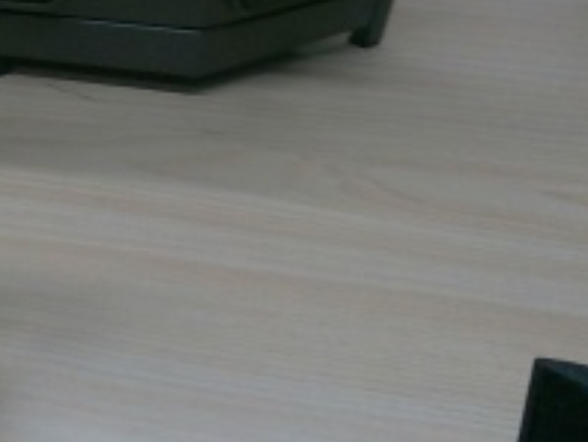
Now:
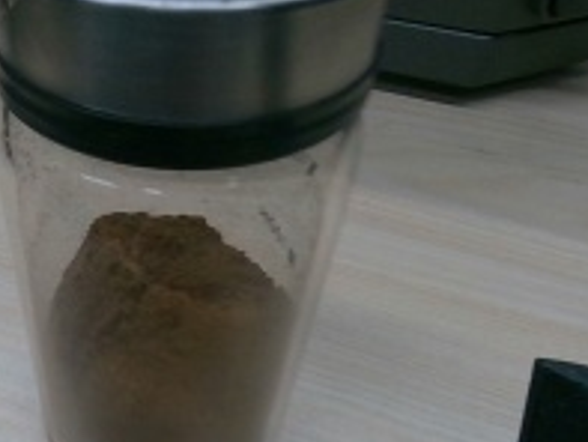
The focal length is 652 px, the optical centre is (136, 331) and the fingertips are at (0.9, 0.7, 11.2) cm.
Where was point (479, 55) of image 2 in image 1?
[194, 47]
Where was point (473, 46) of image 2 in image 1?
[187, 40]
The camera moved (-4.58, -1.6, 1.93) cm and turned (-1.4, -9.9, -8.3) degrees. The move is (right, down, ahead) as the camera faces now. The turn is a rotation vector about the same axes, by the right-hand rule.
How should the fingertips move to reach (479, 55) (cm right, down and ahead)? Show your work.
In image 1: (194, 47)
Lens distortion: small
Without the rotation = (194, 47) rotated by (1.4, 9.9, 8.3) degrees = (356, 37)
Shift in x = 356 - 479 = -123 px
Pixels from centre = 356 - 136 = 220 px
Depth = (focal length × move right - pixels from centre × move ahead) / shift = (652 × (-4.58) - 220 × 1.93) / (-123) = (-2986.16 - 424.6) / (-123) = -3410.76 / (-123) = 27.7 cm
Right of the camera ≈ 14.7 cm
Down from the camera ≈ -11.9 cm
From the fingertips = (right, down, depth) - fingertips = (14.7, -11.9, 27.7) - (0.9, 0.7, 11.2) = (13.8, -12.6, 16.5) cm
Is that point where the fingertips would close? no
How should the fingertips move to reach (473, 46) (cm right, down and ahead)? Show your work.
In image 1: (187, 40)
Lens distortion: small
Without the rotation = (187, 40) rotated by (1.4, 9.9, 8.3) degrees = (349, 29)
Shift in x = 349 - 473 = -124 px
Pixels from centre = 349 - 136 = 213 px
Depth = (focal length × move right - pixels from centre × move ahead) / shift = (652 × (-4.58) - 213 × 1.93) / (-124) = (-2986.16 - 411.09) / (-124) = -3397.25 / (-124) = 27.4 cm
Right of the camera ≈ 14.3 cm
Down from the camera ≈ -12.1 cm
From the fingertips = (right, down, depth) - fingertips = (14.3, -12.1, 27.4) - (0.9, 0.7, 11.2) = (13.4, -12.8, 16.2) cm
Is that point where the fingertips would close? no
